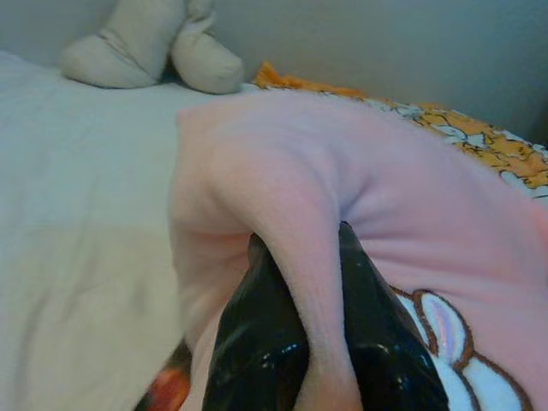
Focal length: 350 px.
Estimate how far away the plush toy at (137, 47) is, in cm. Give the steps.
Real size ≈ 37.3 cm
Opposite edges: (68, 47), (223, 47)
Size in pixels = 223 - 68 = 155 px
Distance = focal length * real size / size in pixels = 350 * 37.3 / 155 = 84.2 cm
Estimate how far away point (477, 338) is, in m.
0.10
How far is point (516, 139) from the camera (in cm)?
107.2
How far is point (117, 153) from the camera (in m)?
0.58
